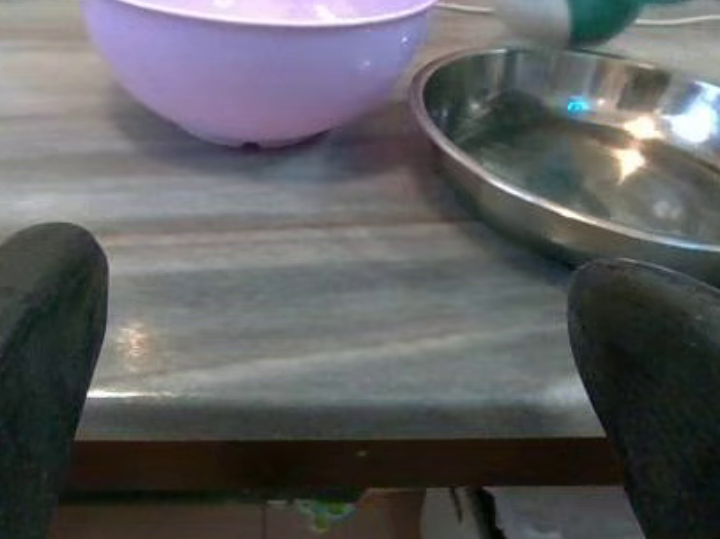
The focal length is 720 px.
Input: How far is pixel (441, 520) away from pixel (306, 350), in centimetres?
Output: The distance is about 72.1 cm.
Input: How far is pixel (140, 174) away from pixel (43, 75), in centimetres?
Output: The distance is about 10.2 cm.
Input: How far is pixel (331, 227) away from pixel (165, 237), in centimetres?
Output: The distance is about 5.6 cm.
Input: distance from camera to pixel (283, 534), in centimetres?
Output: Maybe 94.9 cm.
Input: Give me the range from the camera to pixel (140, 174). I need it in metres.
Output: Maybe 0.258 m.
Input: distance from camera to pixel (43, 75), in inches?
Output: Pixel (43, 75) sits about 12.4 in away.
